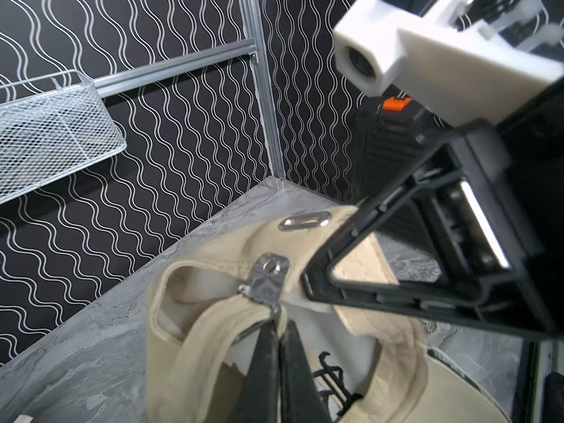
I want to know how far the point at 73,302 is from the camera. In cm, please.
Roughly 55.5 cm.
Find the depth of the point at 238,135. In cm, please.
Roughly 73.9 cm.
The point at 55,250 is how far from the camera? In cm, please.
Roughly 49.9 cm.
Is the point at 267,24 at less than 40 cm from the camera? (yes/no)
No.
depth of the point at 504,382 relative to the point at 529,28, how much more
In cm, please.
Roughly 25.9 cm.
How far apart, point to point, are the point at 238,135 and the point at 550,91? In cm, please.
Roughly 72.8 cm.
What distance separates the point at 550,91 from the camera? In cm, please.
Roughly 7.2 cm.
